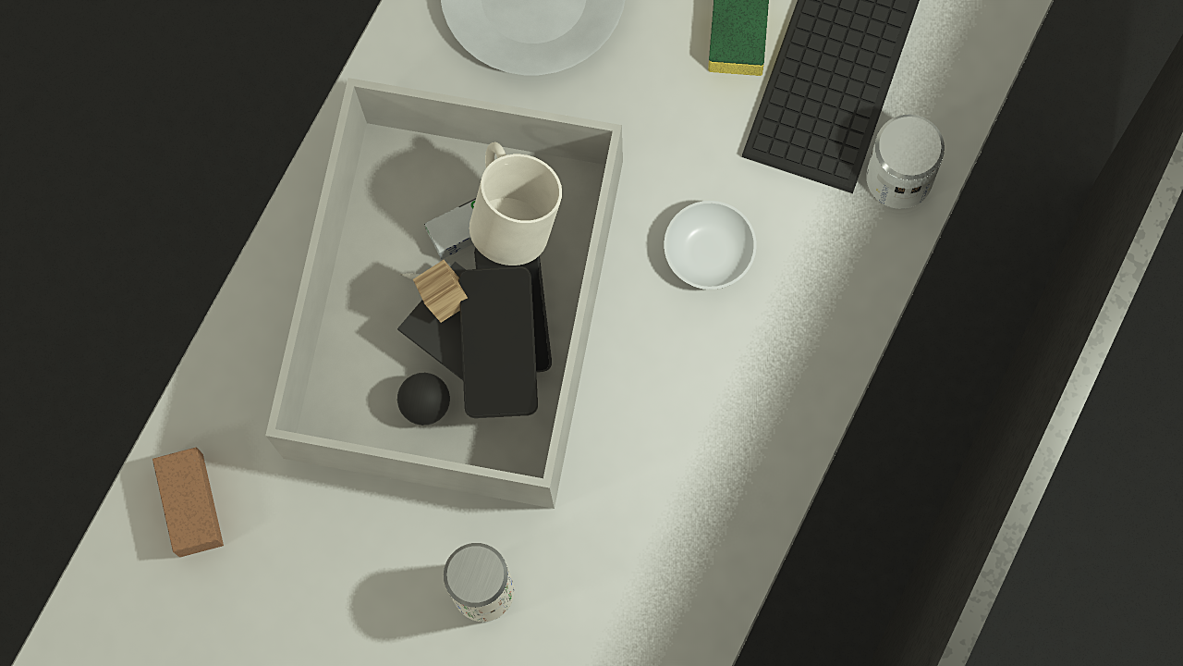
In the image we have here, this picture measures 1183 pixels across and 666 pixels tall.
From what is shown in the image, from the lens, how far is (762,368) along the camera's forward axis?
2.512 meters

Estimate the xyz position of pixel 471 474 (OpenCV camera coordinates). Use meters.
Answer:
(-0.123, 0.145, 2.370)

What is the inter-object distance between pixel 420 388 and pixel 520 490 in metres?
0.158

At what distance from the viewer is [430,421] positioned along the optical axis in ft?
8.094

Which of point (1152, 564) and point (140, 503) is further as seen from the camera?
point (1152, 564)

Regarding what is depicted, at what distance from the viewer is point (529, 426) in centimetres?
249.9

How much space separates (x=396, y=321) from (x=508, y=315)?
0.153 meters

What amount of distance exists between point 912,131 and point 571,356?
44.0 centimetres

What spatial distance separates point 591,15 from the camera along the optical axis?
8.567ft

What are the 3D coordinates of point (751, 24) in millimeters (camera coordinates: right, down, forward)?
(179, -344, 2570)

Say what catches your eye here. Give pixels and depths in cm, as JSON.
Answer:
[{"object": "bowl", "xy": [710, 244], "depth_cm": 254.4}, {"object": "phone", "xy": [498, 342], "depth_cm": 244.0}]

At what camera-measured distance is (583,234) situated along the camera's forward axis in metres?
2.552

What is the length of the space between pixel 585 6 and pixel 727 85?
18.7cm

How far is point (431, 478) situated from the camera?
2444 mm

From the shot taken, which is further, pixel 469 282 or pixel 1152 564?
pixel 1152 564

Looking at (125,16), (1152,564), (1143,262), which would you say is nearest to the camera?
(1143,262)

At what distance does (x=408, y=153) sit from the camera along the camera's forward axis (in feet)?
8.466

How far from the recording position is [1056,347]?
234.5 cm
